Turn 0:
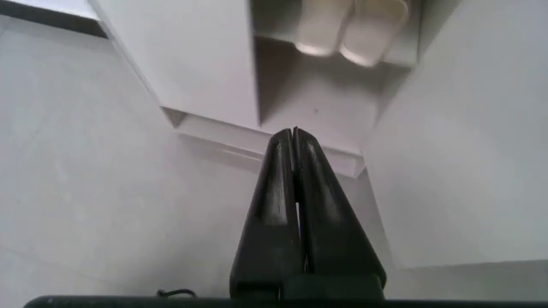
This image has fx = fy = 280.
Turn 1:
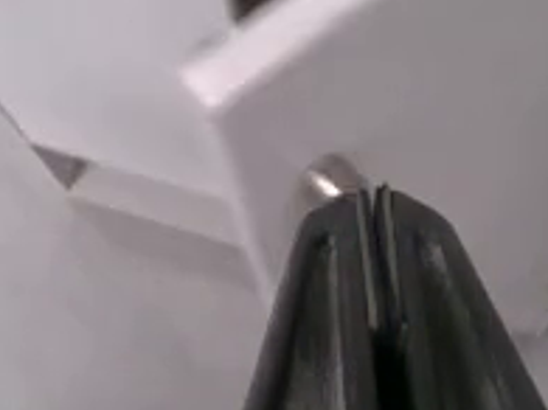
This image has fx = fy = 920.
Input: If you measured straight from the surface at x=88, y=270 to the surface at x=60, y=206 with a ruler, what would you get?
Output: Around 3.4 in.
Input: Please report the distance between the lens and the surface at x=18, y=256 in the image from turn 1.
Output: 41.9 in.
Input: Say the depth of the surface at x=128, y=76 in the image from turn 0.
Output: The camera is 33.6 in from the surface at x=128, y=76 in the image from turn 0.
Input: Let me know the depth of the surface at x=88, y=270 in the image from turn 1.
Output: It's roughly 41.5 in from the lens.
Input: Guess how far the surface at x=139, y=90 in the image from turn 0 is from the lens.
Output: That's 32.8 in.
